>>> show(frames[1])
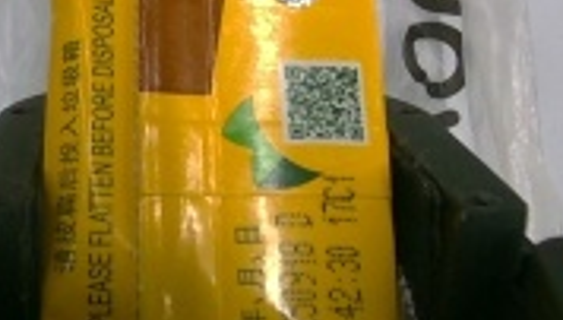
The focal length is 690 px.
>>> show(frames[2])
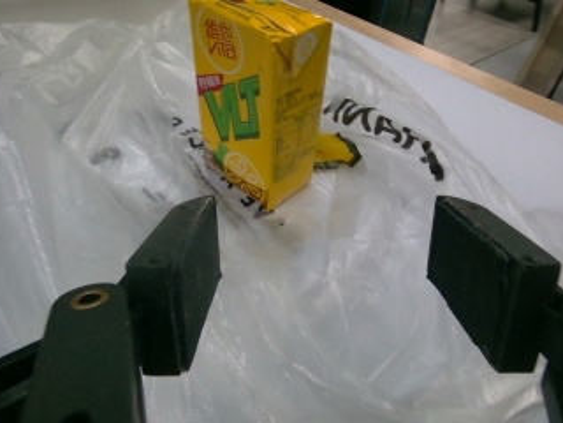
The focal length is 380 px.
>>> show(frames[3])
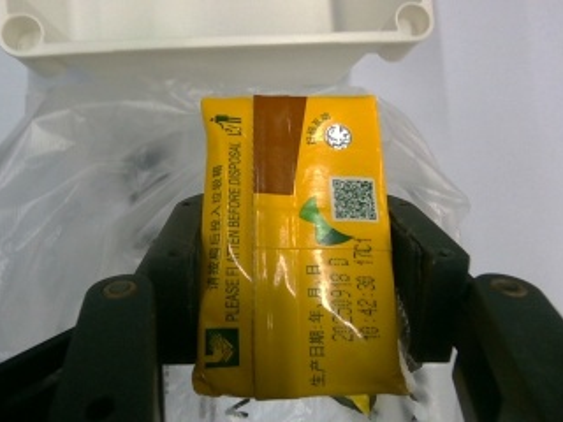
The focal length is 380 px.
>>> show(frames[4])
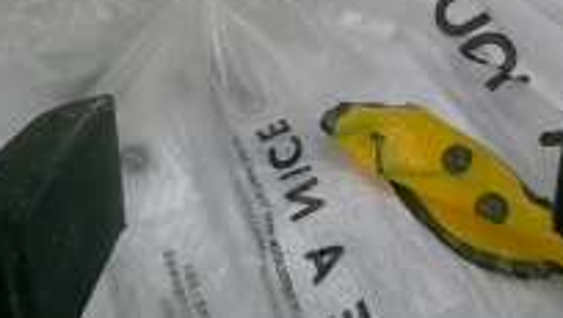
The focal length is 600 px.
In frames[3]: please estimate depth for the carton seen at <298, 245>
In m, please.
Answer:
The carton seen at <298, 245> sits 0.081 m from the camera.
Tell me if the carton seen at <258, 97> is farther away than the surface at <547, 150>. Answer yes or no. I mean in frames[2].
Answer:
No.
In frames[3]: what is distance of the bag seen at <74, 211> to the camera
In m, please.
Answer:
The camera's distance to the bag seen at <74, 211> comes out to 0.178 m.
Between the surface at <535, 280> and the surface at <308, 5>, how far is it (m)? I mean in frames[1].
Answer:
The 3D distance between the surface at <308, 5> and the surface at <535, 280> comes to 0.041 m.
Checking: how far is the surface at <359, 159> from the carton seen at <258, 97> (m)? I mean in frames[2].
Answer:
The real-world distance between the surface at <359, 159> and the carton seen at <258, 97> is approximately 0.104 m.
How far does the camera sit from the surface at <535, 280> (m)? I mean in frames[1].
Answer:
Measured from the camera, the surface at <535, 280> is 0.075 m away.
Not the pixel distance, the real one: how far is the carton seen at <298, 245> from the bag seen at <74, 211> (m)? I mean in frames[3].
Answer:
The carton seen at <298, 245> and the bag seen at <74, 211> sit about 0.141 m from each other.
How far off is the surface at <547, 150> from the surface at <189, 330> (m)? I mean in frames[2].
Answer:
The actual distance between the surface at <189, 330> and the surface at <547, 150> is close to 0.341 m.
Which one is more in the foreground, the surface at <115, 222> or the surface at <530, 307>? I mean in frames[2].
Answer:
Between the surface at <115, 222> and the surface at <530, 307>, the lens is nearest to the surface at <530, 307>.
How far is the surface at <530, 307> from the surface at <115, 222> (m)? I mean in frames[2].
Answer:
The vector from the surface at <530, 307> to the surface at <115, 222> has a length of 0.208 m.
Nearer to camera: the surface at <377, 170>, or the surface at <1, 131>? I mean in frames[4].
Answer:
In the depth comparison of the surface at <377, 170> and the surface at <1, 131>, the closer one is the surface at <1, 131>.
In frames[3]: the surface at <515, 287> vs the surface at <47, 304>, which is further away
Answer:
Measured from the camera, the farther of the surface at <515, 287> and the surface at <47, 304> is the surface at <47, 304>.
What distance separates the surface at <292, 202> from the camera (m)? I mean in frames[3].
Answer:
The distance between the lens and the surface at <292, 202> is 0.083 m.
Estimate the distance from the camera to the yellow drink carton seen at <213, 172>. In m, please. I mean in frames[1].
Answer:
As far as I can tell, the yellow drink carton seen at <213, 172> is 0.081 m from the camera.
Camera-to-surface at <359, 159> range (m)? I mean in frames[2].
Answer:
Looking through the camera, the surface at <359, 159> is about 0.270 m away.
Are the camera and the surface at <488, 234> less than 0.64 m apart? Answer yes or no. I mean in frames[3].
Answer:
Yes.
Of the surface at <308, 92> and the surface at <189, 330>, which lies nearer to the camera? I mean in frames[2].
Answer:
Comparing the surface at <308, 92> with the surface at <189, 330>, the nearer to the camera is the surface at <189, 330>.
